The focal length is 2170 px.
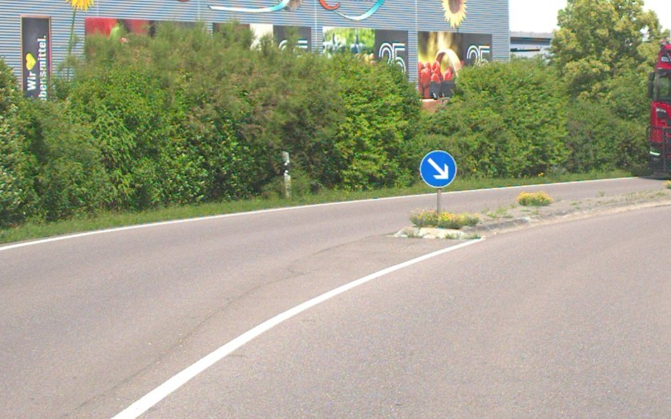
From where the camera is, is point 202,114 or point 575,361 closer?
point 575,361

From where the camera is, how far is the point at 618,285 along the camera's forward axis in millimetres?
24749

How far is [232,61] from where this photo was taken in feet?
137

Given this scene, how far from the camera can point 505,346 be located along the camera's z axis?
56.5 ft

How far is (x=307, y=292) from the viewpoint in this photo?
2243 cm

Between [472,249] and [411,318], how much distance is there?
12038 mm

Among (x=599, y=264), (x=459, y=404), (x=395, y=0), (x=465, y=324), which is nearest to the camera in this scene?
(x=459, y=404)

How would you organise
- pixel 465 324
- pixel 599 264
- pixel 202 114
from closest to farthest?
pixel 465 324, pixel 599 264, pixel 202 114

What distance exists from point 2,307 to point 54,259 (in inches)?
268

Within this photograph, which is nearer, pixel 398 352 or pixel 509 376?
pixel 509 376

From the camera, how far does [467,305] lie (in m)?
21.3

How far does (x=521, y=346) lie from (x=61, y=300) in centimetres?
515

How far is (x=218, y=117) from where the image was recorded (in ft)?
135

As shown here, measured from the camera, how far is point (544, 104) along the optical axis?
5679cm

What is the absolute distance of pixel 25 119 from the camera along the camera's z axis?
32072 mm

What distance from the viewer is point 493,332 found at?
60.6 feet

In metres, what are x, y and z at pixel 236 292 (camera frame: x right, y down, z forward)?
(-1.01, 0.84, 22.00)

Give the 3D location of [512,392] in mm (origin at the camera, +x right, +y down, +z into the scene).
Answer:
(1141, 1169, 13976)

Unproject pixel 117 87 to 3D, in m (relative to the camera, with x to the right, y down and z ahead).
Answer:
(-3.86, -2.16, 38.51)

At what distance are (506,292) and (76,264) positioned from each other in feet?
17.0

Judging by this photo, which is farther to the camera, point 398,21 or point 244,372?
point 398,21

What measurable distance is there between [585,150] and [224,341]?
43703mm

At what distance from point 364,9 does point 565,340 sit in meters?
53.7
